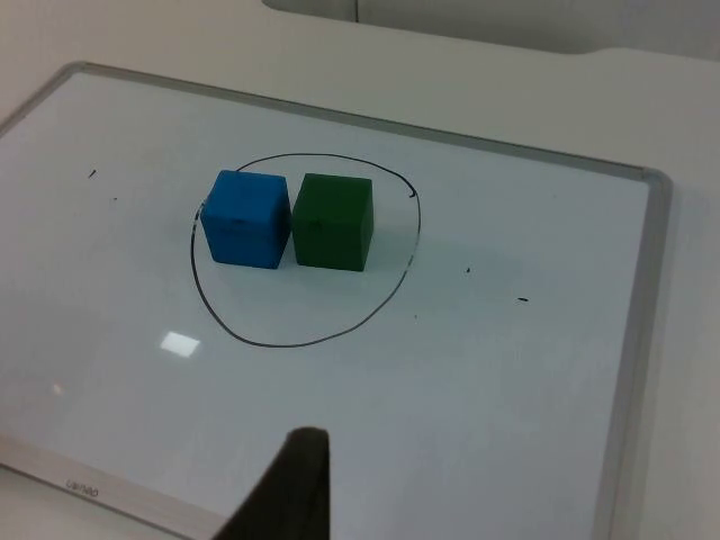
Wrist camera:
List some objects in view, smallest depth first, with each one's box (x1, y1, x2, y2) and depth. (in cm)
whiteboard: [0, 64, 669, 540], 43.2 cm
green cube: [291, 173, 374, 271], 46.9 cm
blue cube: [200, 171, 290, 269], 47.6 cm

